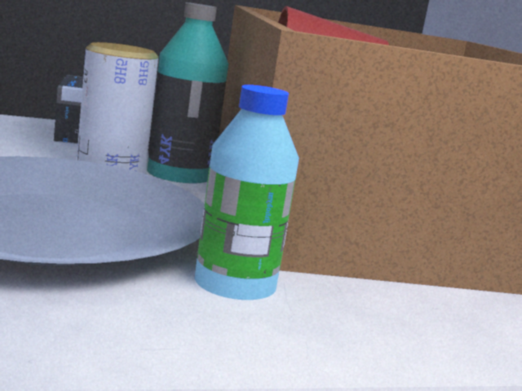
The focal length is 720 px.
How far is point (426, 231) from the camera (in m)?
0.528
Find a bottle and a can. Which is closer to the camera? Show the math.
Bottle: at (248, 199), depth: about 44.6 cm
Can: at (117, 105), depth: about 64.7 cm
Comparison: 44.6 < 64.7
Closer: bottle
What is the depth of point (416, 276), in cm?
53.7
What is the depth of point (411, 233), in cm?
52.7
